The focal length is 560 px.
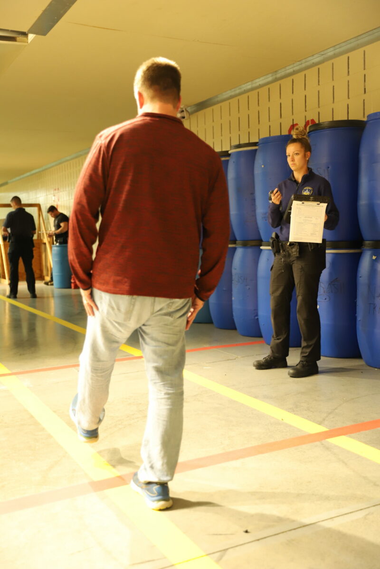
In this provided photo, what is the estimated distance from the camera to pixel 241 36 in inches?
198

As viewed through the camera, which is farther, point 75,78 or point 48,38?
point 75,78

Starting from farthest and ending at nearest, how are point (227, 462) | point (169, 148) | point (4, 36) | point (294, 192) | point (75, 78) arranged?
point (75, 78), point (4, 36), point (294, 192), point (227, 462), point (169, 148)

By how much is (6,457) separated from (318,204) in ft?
8.31

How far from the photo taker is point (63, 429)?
299 centimetres

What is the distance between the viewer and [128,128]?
1.84m

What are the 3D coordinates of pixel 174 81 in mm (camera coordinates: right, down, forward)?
(-53, -697, 1931)

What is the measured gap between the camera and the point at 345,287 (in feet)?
14.7

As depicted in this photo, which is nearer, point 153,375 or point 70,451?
point 153,375

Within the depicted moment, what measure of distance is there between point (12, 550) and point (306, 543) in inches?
38.0

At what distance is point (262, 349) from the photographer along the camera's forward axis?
16.3ft

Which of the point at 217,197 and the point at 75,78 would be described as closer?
the point at 217,197

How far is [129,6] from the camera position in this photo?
4355mm

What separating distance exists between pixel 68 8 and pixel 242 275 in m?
2.77

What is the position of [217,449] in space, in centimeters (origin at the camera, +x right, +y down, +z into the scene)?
(13, 79, 267)

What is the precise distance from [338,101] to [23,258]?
6.29m

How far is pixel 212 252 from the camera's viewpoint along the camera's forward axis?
2.05 meters

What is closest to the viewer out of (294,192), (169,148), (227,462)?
(169,148)

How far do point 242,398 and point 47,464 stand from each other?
1379 millimetres

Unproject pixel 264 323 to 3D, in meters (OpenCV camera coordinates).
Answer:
(0.68, 0.35, 5.07)

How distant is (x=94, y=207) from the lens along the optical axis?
1.88 meters

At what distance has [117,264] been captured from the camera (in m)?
1.89

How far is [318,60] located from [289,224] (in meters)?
2.42
